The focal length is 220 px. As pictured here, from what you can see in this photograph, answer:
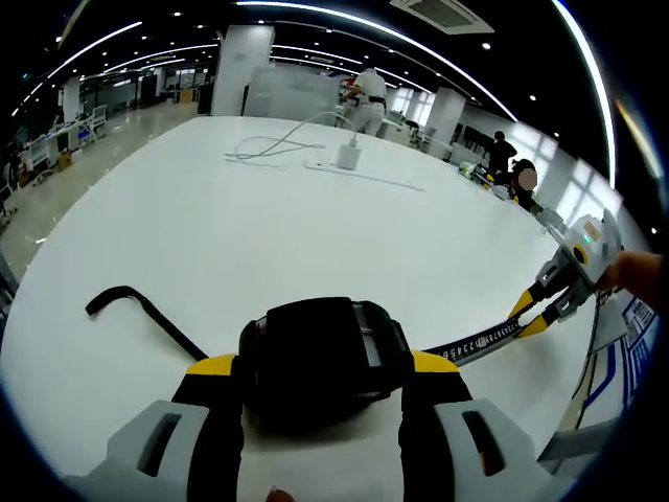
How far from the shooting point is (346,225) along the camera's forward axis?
0.958 ft

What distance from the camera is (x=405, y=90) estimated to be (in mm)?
5074

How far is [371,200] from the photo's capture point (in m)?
0.37

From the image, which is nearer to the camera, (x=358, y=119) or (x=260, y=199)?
(x=260, y=199)

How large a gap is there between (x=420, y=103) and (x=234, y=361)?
23.419 feet

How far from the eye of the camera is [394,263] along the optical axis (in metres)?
0.26

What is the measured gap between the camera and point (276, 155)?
439 millimetres

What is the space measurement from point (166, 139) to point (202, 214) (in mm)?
449

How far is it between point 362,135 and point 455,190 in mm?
522

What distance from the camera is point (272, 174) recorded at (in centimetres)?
36.0

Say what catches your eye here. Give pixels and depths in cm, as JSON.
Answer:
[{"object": "black tape measure case", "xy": [322, 357], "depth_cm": 7.4}]

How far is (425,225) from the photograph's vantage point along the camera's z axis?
35.8cm

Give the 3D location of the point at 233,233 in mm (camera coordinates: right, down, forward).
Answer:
(-104, -22, 227)

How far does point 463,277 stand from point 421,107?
684.0 centimetres

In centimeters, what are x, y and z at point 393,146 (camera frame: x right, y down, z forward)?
(29.9, -49.2, 90.3)

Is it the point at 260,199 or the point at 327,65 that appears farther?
the point at 327,65

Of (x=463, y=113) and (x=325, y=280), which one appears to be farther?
(x=463, y=113)

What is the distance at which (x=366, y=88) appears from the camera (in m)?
2.06
